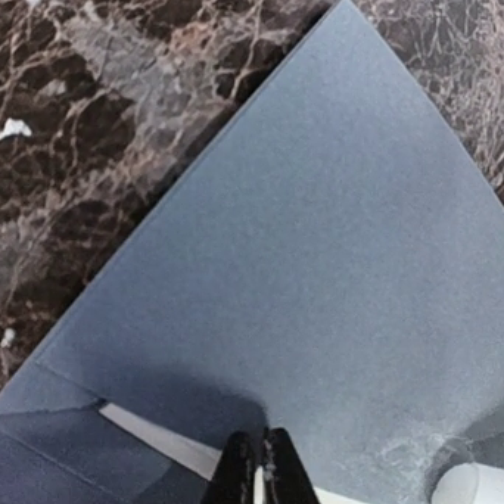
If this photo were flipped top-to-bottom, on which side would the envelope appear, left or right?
right
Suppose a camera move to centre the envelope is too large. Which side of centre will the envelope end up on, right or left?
left
